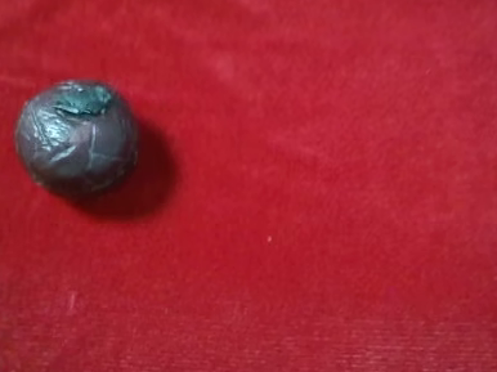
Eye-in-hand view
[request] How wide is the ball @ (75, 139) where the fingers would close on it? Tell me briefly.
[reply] 5.7 cm or so.
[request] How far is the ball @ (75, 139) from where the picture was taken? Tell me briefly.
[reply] 36.2 cm, roughly.
